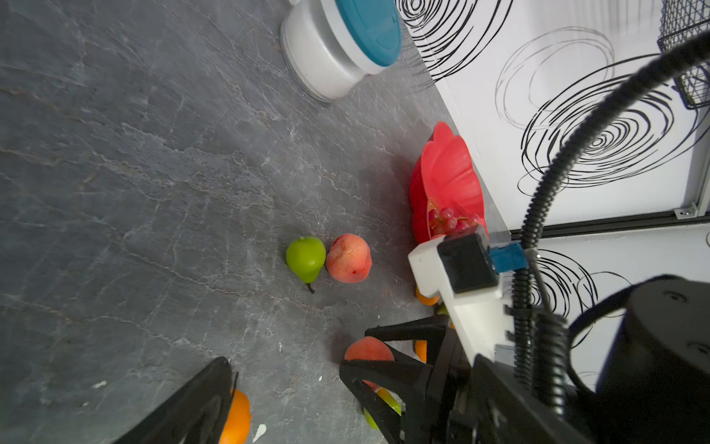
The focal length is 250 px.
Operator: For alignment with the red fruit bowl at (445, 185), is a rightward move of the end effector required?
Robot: yes
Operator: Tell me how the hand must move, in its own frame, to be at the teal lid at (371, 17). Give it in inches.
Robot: 0.7 inches right / 5.4 inches up / 7.1 inches forward
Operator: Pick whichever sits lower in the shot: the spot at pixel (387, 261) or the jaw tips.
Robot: the jaw tips
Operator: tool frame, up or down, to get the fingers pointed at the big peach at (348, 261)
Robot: down
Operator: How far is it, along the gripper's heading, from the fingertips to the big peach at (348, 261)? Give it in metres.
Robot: 0.114 metres
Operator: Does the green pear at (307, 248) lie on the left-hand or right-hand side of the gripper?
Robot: left
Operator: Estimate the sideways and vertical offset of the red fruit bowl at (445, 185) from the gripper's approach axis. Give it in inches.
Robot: 6.8 inches right / 2.2 inches down
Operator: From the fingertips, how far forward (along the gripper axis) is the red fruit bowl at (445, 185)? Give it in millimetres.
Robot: 372 millimetres
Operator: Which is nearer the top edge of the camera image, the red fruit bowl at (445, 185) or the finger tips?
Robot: the red fruit bowl at (445, 185)
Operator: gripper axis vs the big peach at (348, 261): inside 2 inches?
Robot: yes
